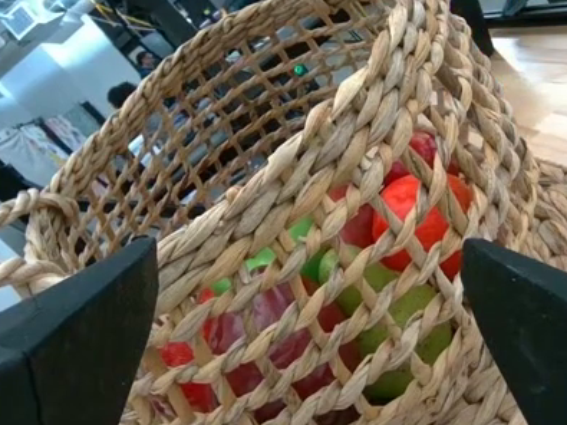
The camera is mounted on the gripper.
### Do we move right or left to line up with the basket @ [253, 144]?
Left

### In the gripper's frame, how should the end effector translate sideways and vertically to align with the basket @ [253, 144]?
Left by 3.0 cm, then down by 7.7 cm

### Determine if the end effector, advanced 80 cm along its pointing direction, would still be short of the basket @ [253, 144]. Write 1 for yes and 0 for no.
0

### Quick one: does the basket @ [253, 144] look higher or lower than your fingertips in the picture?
Higher

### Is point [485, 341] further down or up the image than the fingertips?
Down

